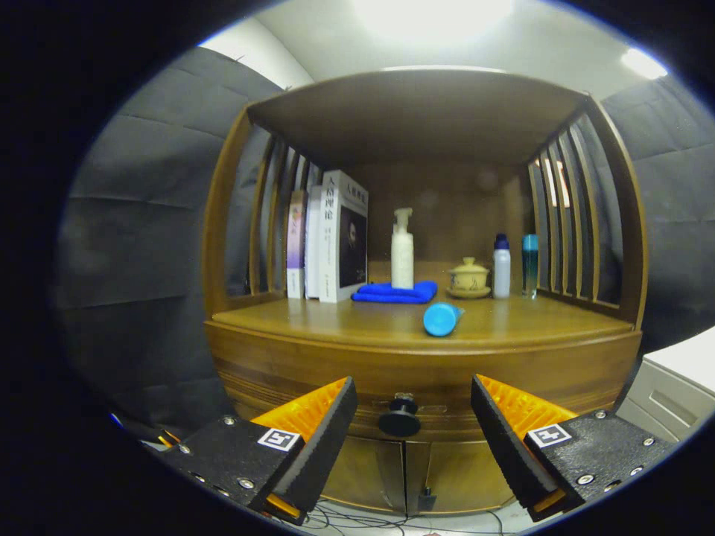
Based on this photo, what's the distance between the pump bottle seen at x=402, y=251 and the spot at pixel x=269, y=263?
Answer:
Around 24.9cm.
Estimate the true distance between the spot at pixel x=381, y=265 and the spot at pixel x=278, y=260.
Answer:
roughly 23.9cm
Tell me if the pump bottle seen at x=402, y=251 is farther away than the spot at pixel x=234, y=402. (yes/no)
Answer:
yes
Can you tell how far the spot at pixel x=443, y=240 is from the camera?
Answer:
That's 52.7cm.
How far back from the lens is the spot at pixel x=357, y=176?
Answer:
It's 58.6cm away.
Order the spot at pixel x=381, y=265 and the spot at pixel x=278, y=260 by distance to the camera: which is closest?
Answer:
That's the spot at pixel x=278, y=260.
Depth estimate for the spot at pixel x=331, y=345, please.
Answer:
Around 22.6cm.
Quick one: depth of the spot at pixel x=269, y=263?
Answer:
It's roughly 43.0cm from the lens.
